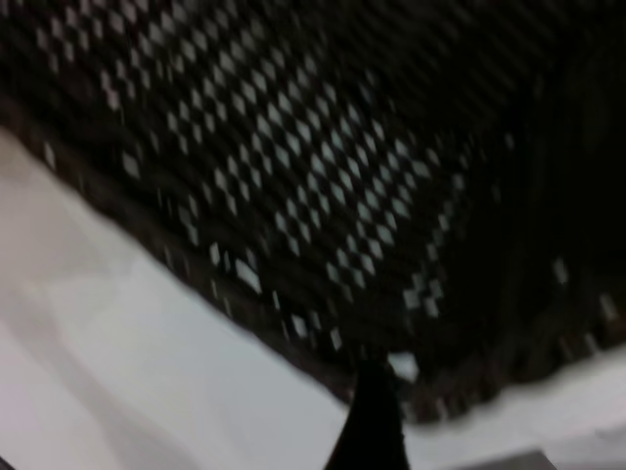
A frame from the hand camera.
Q: What depth would a depth sensor at the camera report for the point at (x=426, y=450)? (Unit: centimeters)
A: around 9.1 cm
Q: Give me the direct distance from the point at (x=616, y=424) to the point at (x=494, y=123). (Unit: centimeters)
A: around 14.8 cm
Q: Of the point at (x=285, y=438) and the point at (x=247, y=312), is the latter farther from the camera? True or false?
A: false
Q: Check whether the distance from the camera to the point at (x=494, y=123) is below 10 cm. True or false?
A: false
Q: Would the point at (x=115, y=365) be more than 30 cm from the camera in this shot? True or false?
A: true
